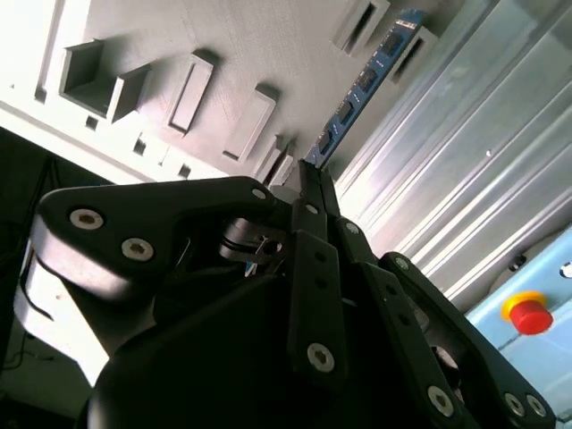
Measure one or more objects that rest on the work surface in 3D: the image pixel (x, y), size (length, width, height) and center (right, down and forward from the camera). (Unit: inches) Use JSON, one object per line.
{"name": "gray slotted block", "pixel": [111, 99], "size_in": [1.6, 1.3, 1.6], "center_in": [-4.6, -3.5, 9.2]}

